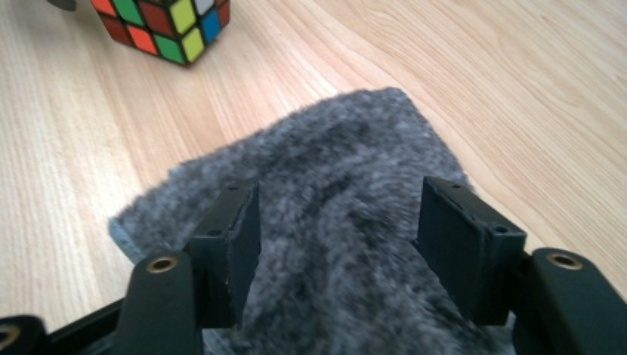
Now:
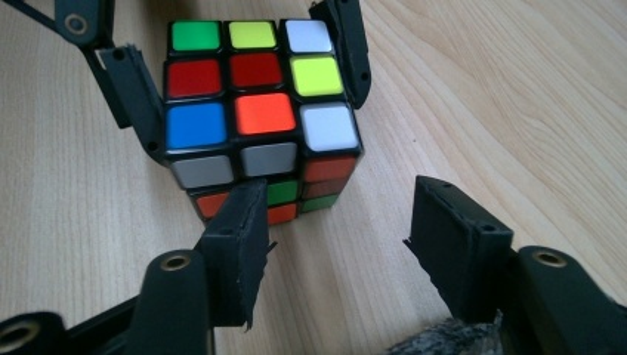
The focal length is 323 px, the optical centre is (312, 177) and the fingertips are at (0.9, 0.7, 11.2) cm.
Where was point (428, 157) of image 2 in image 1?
[295, 48]
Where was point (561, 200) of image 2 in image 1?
[398, 60]
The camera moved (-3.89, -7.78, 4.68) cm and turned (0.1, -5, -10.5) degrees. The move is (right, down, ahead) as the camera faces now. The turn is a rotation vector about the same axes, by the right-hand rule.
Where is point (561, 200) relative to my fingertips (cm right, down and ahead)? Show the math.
In image 1: (398, 60)
Lens distortion: small
Corrected for the turn = (398, 60) rotated by (-0.1, 5, 10.5) degrees = (449, 78)
Shift in y = 78 - 200 = -122 px
Pixels from centre = 78 - 177 = -99 px
Depth = (focal length * move down - pixels from centre * move ahead) / shift = (323 * (-7.78) - (-99) * 4.68) / (-122) = (-2512.94 - (-463.32)) / (-122) = -2049.62 / (-122) = 16.8 cm
Right of the camera = (x - centre x) * depth / focal length = (561 - 312) * 16.8 / 323 = 13.0 cm
Down from the camera = (y - centre y) * depth / focal length = (200 - 177) * 16.8 / 323 = 1.2 cm
From the fingertips = (right, down, depth) - fingertips = (13.0, 1.2, 16.8) - (0.9, 0.7, 11.2) = (12.1, 0.5, 5.6) cm
Between the fingers? no
